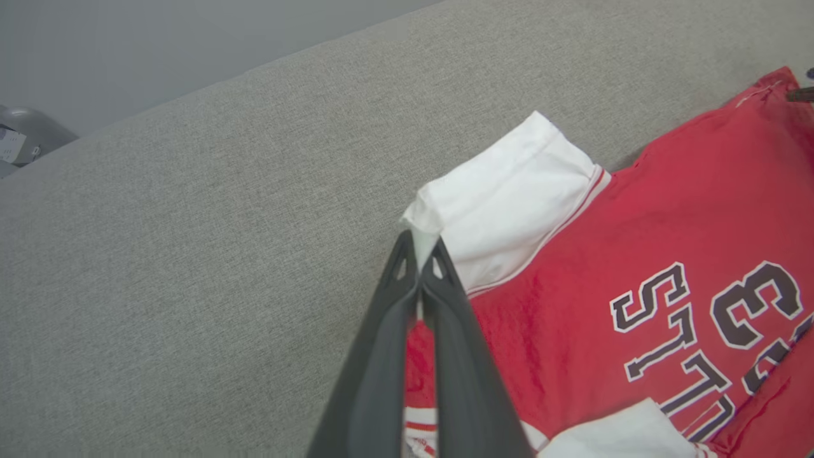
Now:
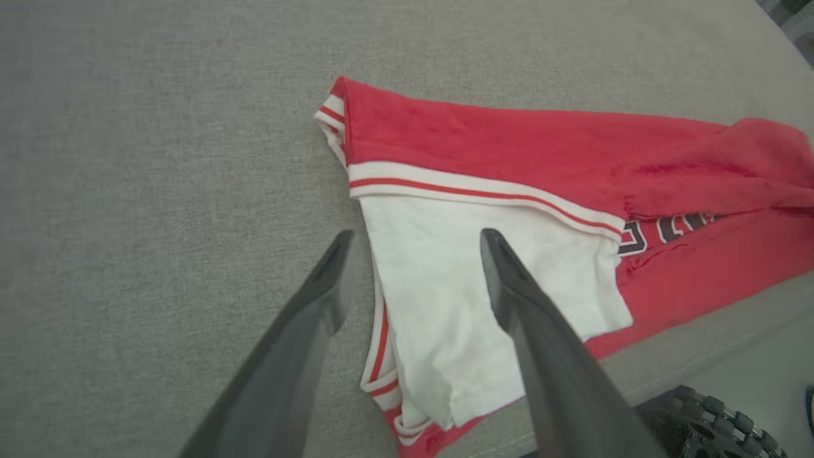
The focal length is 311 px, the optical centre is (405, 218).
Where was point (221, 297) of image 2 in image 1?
out of view
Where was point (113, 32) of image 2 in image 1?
[167, 390]
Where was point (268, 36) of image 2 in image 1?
[311, 337]
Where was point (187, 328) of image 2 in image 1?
out of view
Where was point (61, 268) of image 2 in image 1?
out of view
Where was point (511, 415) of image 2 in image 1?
out of view
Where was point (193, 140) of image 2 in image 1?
out of view
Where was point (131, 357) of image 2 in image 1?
out of view
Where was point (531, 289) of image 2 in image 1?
on the gripper
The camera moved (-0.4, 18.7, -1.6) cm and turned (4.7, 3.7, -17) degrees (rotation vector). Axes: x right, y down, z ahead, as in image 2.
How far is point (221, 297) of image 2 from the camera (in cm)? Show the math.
Same point in image 1: out of view, so can't triangulate
Estimated depth: about 15.1 cm
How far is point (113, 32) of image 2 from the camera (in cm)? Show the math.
Same point in image 1: (167, 390)
Lens distortion: too large to triangulate
Estimated depth: about 18.1 cm
